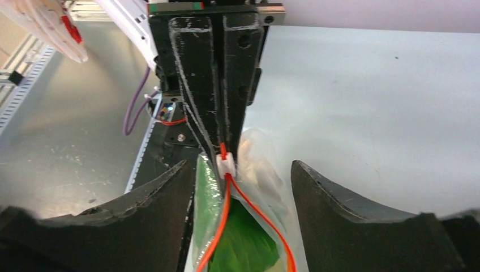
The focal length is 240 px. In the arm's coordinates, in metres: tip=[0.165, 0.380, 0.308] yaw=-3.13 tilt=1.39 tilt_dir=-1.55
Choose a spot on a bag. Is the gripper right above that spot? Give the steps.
Bag: at (249, 250)
Where the gripper would land: (243, 176)
Offset right in the picture: about 0.002 m
Offset up in the picture: about -0.044 m
Picture right, in the arm's axes = (cos(yaw), sin(yaw)) = (cos(-3.13), sin(-3.13)) = (-1.000, -0.012)
Picture up, in the arm's axes = (-sin(yaw), cos(yaw)) = (0.012, -1.000)
Move = offset right * picture right + offset up * picture up = 0.002 * (-1.000, -0.012) + (-0.044) * (0.012, -1.000) = (-0.003, 0.044) m
Target = tip + move = (0.165, 0.380) + (-0.003, 0.044) = (0.162, 0.424) m
Distance to move = sqrt((-0.003)^2 + 0.044^2) = 0.044 m
Lined up (within 0.02 m)? 0.044 >= 0.02, so no
